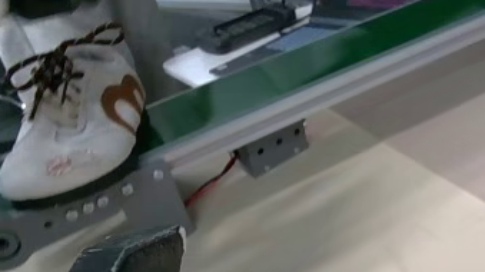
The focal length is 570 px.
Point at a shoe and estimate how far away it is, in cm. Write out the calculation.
Location: (86, 100)
Edges: (37, 56), (89, 182)
Apparent size = √((89 − 37)² + (182 − 56)²) = 136 px
Actual size ≈ 8.6 cm
Distance = focal length × actual size / apparent size = 570 × 8.6 / 136 = 36.0 cm
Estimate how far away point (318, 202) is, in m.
0.430
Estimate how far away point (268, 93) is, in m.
0.448
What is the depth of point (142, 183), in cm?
39.1
